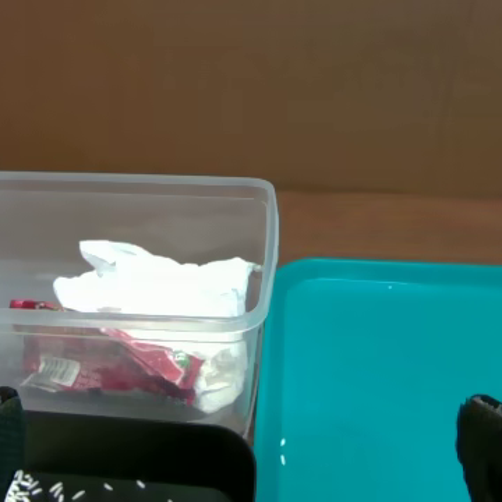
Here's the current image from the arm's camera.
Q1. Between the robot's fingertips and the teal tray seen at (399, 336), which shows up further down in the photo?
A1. The robot's fingertips

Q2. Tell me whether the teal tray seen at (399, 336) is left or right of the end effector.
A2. Right

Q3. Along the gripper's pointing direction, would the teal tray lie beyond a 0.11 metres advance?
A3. Yes

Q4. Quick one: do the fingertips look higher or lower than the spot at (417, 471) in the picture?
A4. Higher

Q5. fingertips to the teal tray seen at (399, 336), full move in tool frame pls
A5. 0.123 metres right, then 0.146 metres down, then 0.223 metres forward

